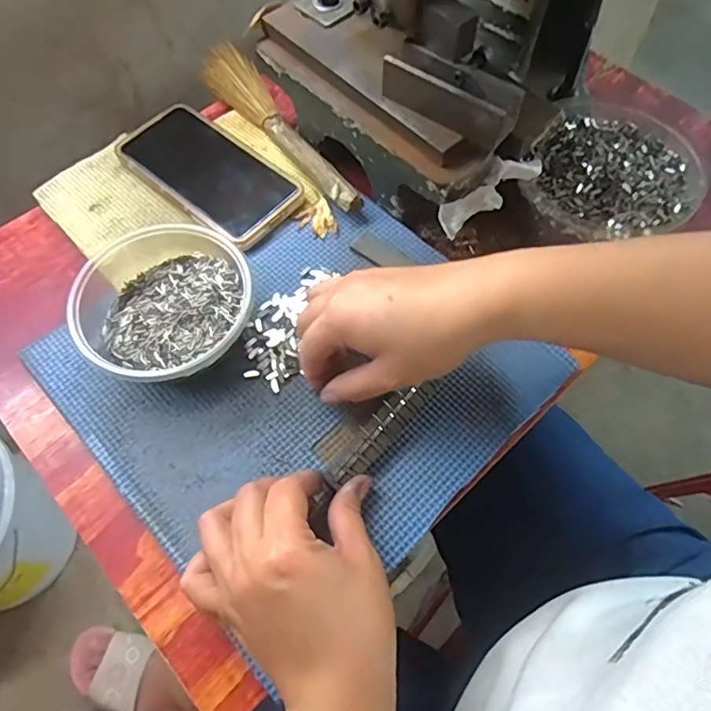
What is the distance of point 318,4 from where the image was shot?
43.0 centimetres

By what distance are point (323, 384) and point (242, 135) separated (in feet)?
0.844

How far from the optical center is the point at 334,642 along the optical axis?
24.8cm

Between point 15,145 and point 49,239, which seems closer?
point 49,239

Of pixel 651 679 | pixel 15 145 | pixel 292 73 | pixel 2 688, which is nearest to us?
pixel 651 679

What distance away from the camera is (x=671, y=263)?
11.33 inches

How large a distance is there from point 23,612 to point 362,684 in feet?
2.894

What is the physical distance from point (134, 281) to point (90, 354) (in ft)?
0.252

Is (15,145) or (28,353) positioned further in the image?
(15,145)

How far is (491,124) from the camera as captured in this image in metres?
0.346

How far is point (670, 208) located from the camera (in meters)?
0.399

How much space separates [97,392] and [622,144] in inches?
17.05

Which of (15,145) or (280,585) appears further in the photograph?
(15,145)

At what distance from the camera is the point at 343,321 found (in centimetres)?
29.7

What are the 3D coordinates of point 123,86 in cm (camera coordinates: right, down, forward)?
(-25.3, -29.4, 60.3)

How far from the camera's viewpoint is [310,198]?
1.462 ft

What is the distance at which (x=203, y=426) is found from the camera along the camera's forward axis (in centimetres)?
36.0

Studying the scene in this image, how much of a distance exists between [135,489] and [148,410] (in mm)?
53

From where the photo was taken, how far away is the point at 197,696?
29.9 cm

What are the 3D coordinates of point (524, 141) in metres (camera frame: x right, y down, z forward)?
(0.118, -0.150, 0.387)

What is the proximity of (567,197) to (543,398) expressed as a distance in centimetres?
15.5

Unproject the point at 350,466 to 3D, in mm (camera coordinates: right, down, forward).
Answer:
(-3, 67, 334)

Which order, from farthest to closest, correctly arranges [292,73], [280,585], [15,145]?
[15,145] → [292,73] → [280,585]
